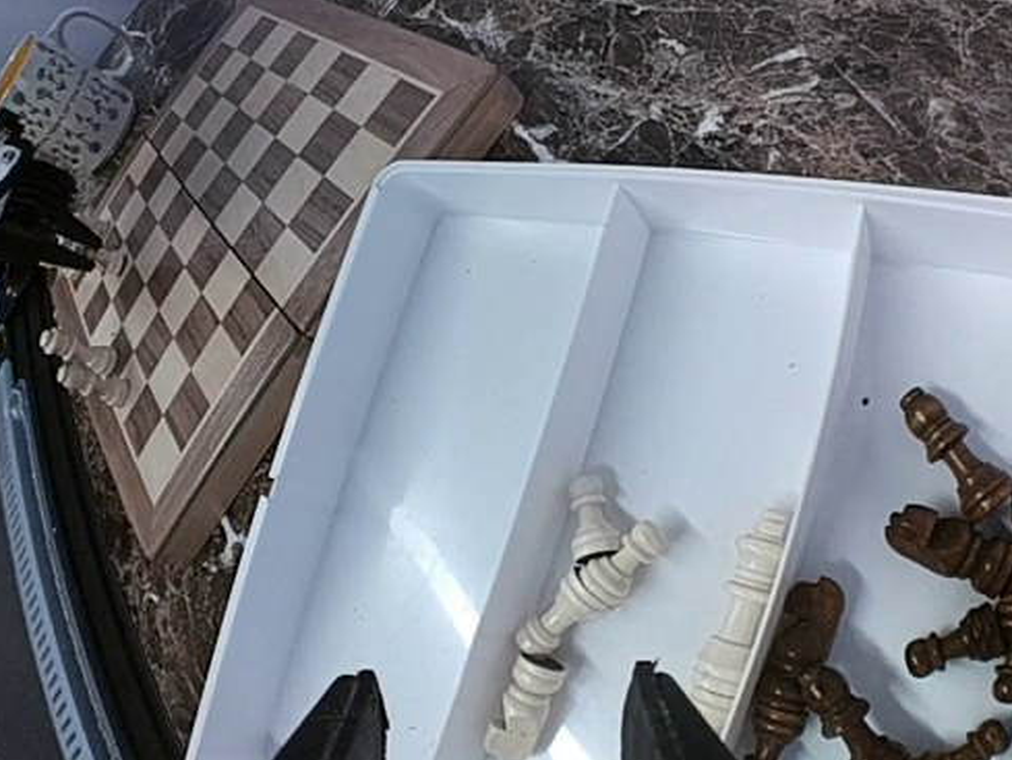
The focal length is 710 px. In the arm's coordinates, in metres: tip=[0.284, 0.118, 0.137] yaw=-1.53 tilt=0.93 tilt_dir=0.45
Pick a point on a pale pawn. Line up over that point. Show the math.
Pale pawn: at (723, 657)
Where the gripper would land: (701, 653)
Offset right in the picture ≈ 0.010 m
Offset up in the picture ≈ -0.001 m
Picture right, in the arm's axes = (cos(yaw), sin(yaw)) = (cos(-1.53), sin(-1.53)) = (0.041, -0.999)
Picture up, in the arm's axes = (-sin(yaw), cos(yaw)) = (0.999, 0.041)
Move = offset right * picture right + offset up * picture up = 0.010 * (0.041, -0.999) + (-0.001) * (0.999, 0.041) = (-0.001, -0.010) m
Goal = tip + move = (0.284, 0.118) + (-0.001, -0.010) = (0.283, 0.108) m
Length of the move = sqrt((-0.001)^2 + (-0.010)^2) = 0.010 m
Already lined up (within 0.02 m)? 0.010 < 0.02, so yes
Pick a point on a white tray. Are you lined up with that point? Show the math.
White tray: at (710, 336)
Where the gripper would land: (701, 653)
Offset right in the picture ≈ 0.011 m
Offset up in the picture ≈ 0.101 m
Picture right, in the arm's axes = (cos(yaw), sin(yaw)) = (cos(-1.53), sin(-1.53)) = (0.041, -0.999)
Picture up, in the arm's axes = (-sin(yaw), cos(yaw)) = (0.999, 0.041)
Move = offset right * picture right + offset up * picture up = 0.011 * (0.041, -0.999) + 0.101 * (0.999, 0.041) = (0.101, -0.007) m
Goal = tip + move = (0.284, 0.118) + (0.101, -0.007) = (0.385, 0.111) m
Length of the move = sqrt(0.101^2 + (-0.007)^2) = 0.101 m
Lined up (within 0.02 m)? 0.101 >= 0.02, so no
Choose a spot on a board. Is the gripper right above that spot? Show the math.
Board: at (232, 206)
Where the gripper would land: (701, 653)
Offset right in the picture ≈ -0.221 m
Offset up in the picture ≈ 0.218 m
Picture right, in the arm's axes = (cos(yaw), sin(yaw)) = (cos(-1.53), sin(-1.53)) = (0.041, -0.999)
Picture up, in the arm's axes = (-sin(yaw), cos(yaw)) = (0.999, 0.041)
Move = offset right * picture right + offset up * picture up = -0.221 * (0.041, -0.999) + 0.218 * (0.999, 0.041) = (0.209, 0.230) m
Goal = tip + move = (0.284, 0.118) + (0.209, 0.230) = (0.493, 0.348) m
Length of the move = sqrt(0.209^2 + 0.230^2) = 0.311 m
Lined up (within 0.02 m)? 0.311 >= 0.02, so no
